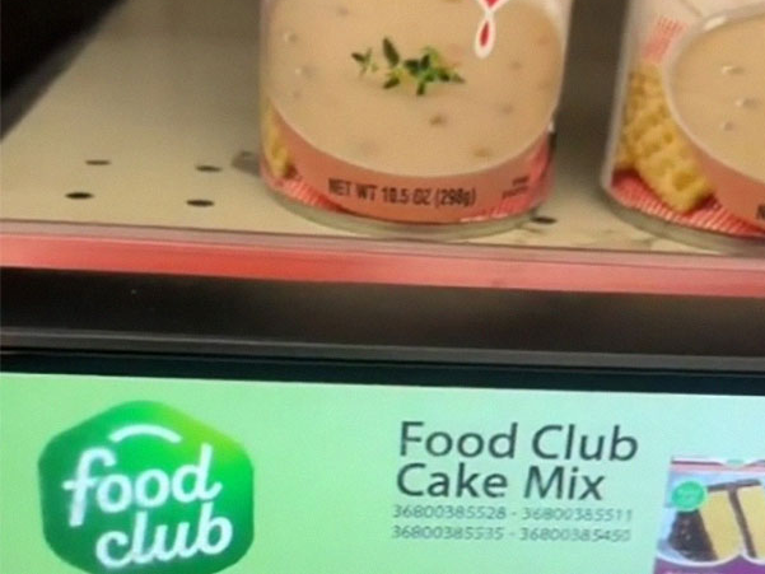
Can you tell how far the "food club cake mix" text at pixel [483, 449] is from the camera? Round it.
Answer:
~40 cm
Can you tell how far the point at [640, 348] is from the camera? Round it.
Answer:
~40 cm
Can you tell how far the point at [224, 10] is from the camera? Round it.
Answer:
~53 cm
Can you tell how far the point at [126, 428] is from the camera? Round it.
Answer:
~39 cm
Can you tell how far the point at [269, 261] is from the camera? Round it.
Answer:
~38 cm
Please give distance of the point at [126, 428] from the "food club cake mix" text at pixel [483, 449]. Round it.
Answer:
~7 cm
